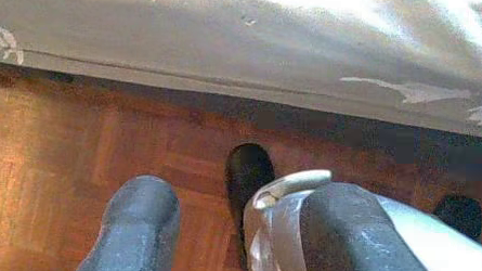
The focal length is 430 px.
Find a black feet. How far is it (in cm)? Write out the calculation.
Location: (459, 213)
Edge pixels: (440, 202), (481, 223)
Size in the image = sqrt((481 - 440)**2 + (223 - 202)**2) = 46 px
Physical size ~ 6.5 cm
Distance from the camera = focal length * physical size / size in the image = 430 * 6.5 / 46 = 60.8 cm
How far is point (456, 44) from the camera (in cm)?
23.7
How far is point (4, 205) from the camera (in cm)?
67.9
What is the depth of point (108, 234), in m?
0.073
